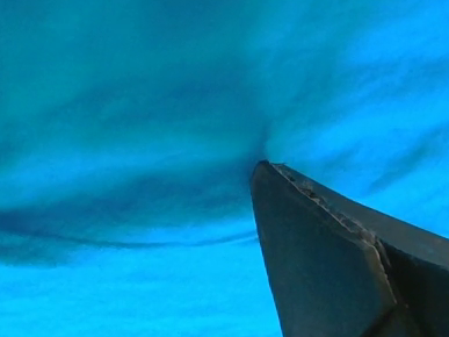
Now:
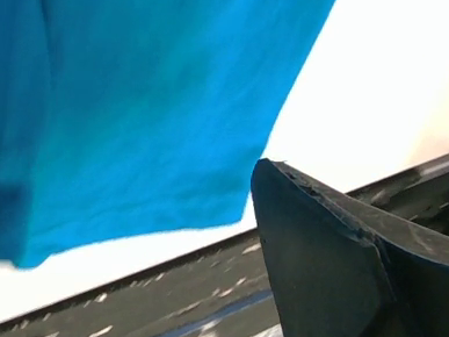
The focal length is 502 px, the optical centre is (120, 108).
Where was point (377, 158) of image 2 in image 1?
out of view
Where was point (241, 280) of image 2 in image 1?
out of view
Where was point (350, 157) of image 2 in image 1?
out of view
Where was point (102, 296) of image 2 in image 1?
out of view
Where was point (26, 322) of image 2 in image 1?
out of view
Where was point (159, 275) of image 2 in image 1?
out of view
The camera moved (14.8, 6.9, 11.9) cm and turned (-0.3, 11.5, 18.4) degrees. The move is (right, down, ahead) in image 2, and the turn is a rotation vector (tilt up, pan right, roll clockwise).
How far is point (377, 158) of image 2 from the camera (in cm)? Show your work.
Same point in image 1: out of view, so can't triangulate
Estimated depth ≈ 28.0 cm
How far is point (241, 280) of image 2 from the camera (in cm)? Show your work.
Same point in image 1: out of view, so can't triangulate
Estimated depth ≈ 28.6 cm
